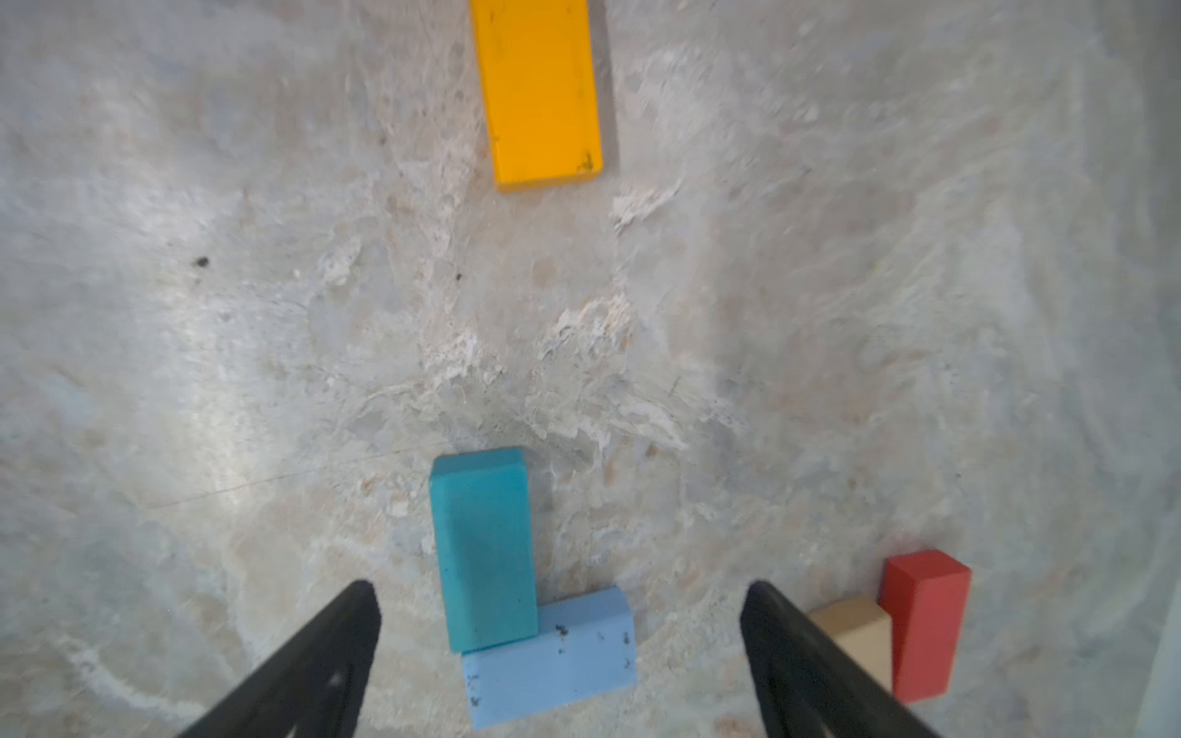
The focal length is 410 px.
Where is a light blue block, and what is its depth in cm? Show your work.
Location: (555, 659)
Edge pixels: (465, 680), (635, 633)
Span in pixels = sqrt((635 - 465)^2 + (680 - 633)^2) = 176 px
True span: about 5.8 cm
Distance = focal length * true span / span in pixels = 410 * 5.8 / 176 = 13.5 cm
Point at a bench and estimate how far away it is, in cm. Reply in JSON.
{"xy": [256, 321], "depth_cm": 11.2}
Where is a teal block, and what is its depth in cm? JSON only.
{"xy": [481, 548], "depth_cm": 12.4}
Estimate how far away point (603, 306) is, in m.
0.130
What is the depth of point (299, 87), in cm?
10.3
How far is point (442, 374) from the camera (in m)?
0.125
